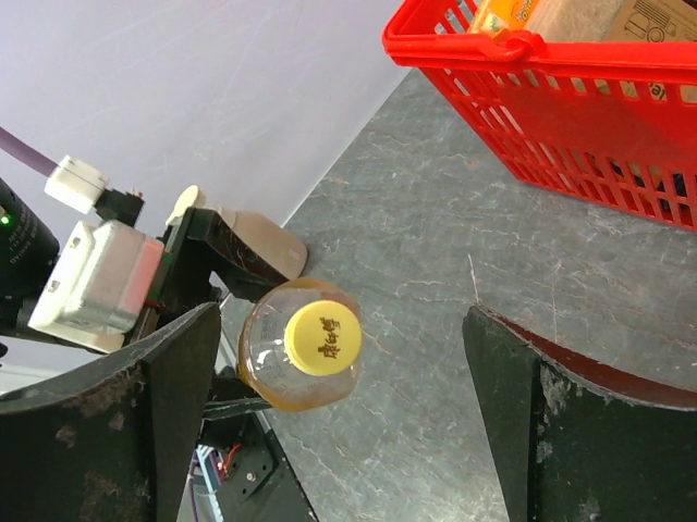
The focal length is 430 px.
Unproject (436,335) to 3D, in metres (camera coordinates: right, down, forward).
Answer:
(0.100, 0.082, 0.476)

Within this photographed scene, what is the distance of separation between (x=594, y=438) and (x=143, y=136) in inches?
28.32

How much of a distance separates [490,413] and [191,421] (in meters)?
0.086

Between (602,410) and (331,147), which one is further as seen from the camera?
(331,147)

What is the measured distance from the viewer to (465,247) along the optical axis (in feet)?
1.657

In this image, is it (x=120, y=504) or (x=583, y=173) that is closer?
(x=120, y=504)

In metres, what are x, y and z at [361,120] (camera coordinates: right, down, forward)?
(0.027, -0.269, 0.803)

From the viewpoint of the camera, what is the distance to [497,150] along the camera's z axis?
443 millimetres

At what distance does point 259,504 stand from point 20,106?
0.604 meters

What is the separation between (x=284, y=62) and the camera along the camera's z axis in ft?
2.319

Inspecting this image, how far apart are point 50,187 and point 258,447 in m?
0.459

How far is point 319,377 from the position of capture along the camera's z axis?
0.197 metres

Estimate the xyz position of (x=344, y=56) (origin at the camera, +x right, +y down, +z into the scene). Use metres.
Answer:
(-0.004, -0.366, 0.752)

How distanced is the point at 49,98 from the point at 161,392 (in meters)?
0.650

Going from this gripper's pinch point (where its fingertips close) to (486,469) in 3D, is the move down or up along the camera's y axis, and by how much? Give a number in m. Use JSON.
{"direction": "down", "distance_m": 0.169}

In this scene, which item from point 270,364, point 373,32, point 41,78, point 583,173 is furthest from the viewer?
point 373,32

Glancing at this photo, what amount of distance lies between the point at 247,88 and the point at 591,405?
72.7cm

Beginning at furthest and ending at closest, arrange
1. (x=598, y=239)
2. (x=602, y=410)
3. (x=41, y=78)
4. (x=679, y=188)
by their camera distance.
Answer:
(x=41, y=78) > (x=598, y=239) > (x=679, y=188) > (x=602, y=410)

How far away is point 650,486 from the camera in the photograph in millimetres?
63

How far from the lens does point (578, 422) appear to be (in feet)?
0.254

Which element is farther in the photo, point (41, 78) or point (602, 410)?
point (41, 78)

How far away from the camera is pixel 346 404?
0.506 meters

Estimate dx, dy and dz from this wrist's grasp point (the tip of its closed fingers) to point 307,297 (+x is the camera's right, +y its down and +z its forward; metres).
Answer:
(-0.016, -0.001, 0.049)

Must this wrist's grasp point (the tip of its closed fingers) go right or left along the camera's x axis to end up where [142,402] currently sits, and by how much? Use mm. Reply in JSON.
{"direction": "left", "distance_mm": 42}

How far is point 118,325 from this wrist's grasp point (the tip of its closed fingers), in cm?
9.4

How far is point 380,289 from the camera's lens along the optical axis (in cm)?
55.6

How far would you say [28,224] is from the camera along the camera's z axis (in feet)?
0.714
